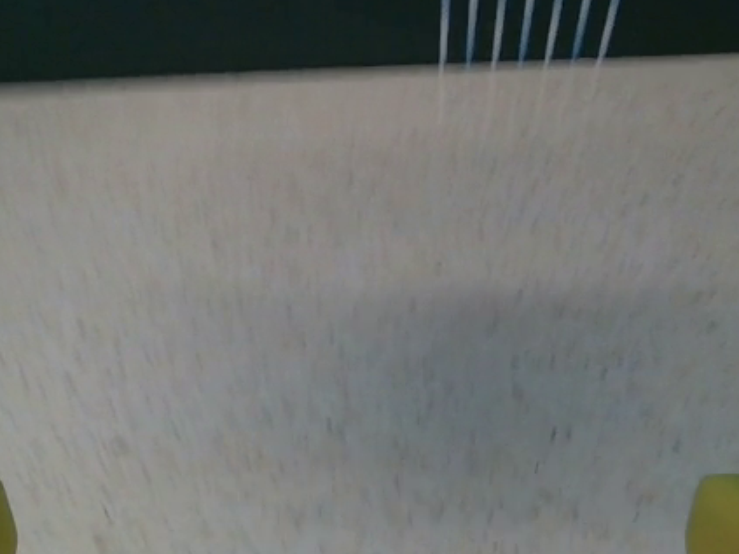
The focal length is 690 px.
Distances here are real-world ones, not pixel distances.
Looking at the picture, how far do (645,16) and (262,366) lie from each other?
34.4cm

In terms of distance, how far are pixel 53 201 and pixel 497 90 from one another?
29.9cm

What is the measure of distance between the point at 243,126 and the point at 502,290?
0.688 feet

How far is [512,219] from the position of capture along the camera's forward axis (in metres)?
0.390

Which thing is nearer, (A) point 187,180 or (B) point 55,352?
(B) point 55,352

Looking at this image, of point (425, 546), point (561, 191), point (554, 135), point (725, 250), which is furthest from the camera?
point (554, 135)

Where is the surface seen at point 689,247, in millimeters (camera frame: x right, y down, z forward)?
(171, -16, 372)

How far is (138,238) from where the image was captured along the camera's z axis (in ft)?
1.291

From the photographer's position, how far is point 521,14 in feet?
1.497

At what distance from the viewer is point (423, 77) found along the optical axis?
1.568ft

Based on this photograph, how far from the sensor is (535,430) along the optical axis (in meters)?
0.310

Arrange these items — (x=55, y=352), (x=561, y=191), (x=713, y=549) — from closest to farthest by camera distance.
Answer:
(x=713, y=549) → (x=55, y=352) → (x=561, y=191)

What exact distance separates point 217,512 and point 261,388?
0.061m

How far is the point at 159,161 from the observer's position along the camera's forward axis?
0.435 metres

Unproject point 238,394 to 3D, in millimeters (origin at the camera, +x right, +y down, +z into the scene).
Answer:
(-63, 56, 327)

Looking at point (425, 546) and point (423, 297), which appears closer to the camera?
point (425, 546)

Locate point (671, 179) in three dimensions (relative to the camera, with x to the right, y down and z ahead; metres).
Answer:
(0.176, -0.057, 0.405)

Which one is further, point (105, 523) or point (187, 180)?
point (187, 180)

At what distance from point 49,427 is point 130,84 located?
0.274m

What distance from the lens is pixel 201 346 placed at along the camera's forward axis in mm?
344

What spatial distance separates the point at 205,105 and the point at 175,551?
301mm

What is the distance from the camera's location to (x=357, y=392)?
325 mm

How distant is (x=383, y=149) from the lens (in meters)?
0.432
